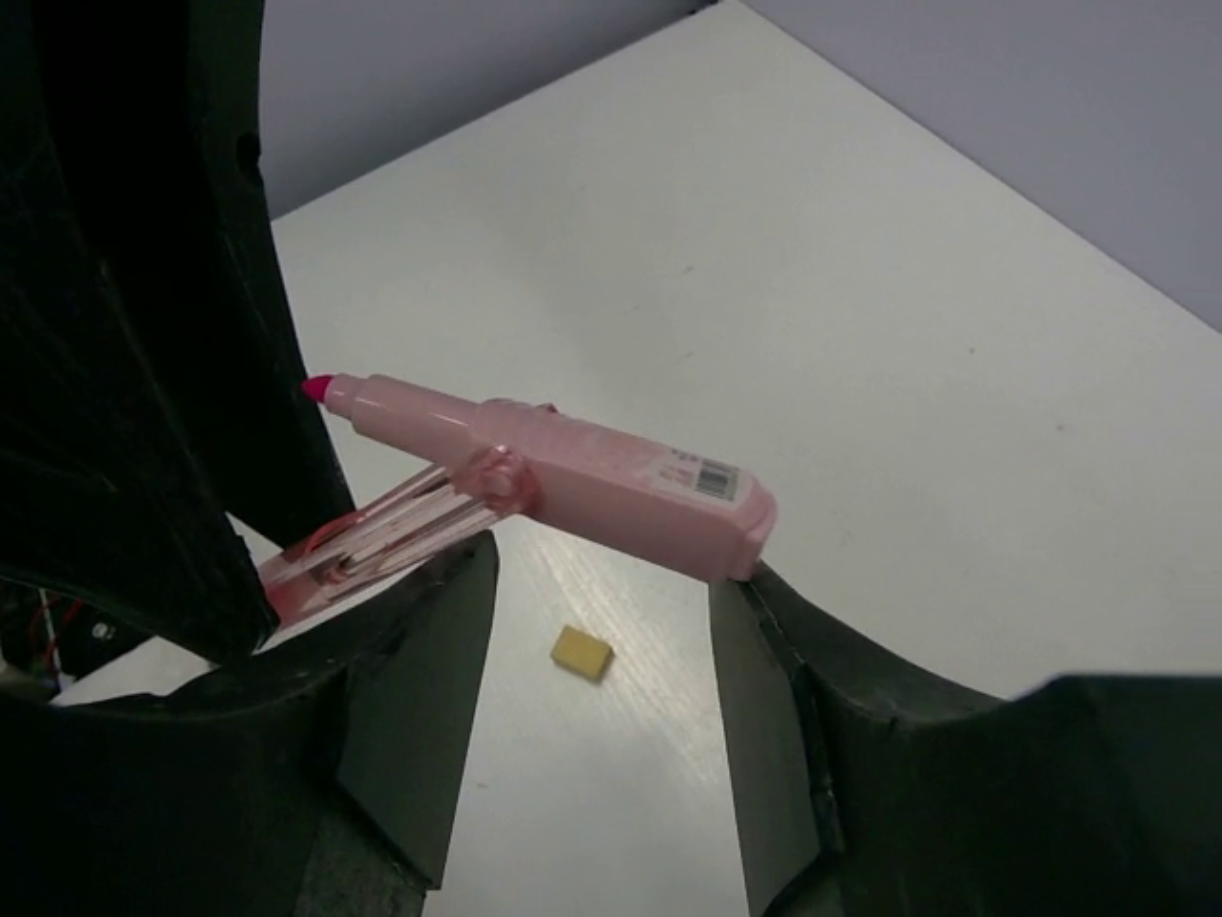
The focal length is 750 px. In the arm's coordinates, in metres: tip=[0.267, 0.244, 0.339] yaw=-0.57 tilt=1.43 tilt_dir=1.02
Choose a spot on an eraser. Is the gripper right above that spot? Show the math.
Eraser: at (583, 654)
Where the gripper would land: (598, 549)
Gap right in the picture ≈ -0.057 m
Gap up in the picture ≈ 0.075 m, ignoring height (the point only appears below the landing spot because of the viewpoint)
Picture right, in the arm's axes = (cos(yaw), sin(yaw)) = (cos(-0.57), sin(-0.57)) = (0.842, -0.540)
Picture up, in the arm's axes = (-sin(yaw), cos(yaw)) = (0.540, 0.842)
Move = gap right × picture right + gap up × picture up = -0.057 × (0.842, -0.540) + 0.075 × (0.540, 0.842) = (-0.007, 0.094) m
Goal = tip + move = (0.267, 0.244) + (-0.007, 0.094) = (0.260, 0.338) m
Distance to move = √((-0.007)² + 0.094²) = 0.094 m
Lined up (within 0.02 m)? 0.094 ≥ 0.02, so no
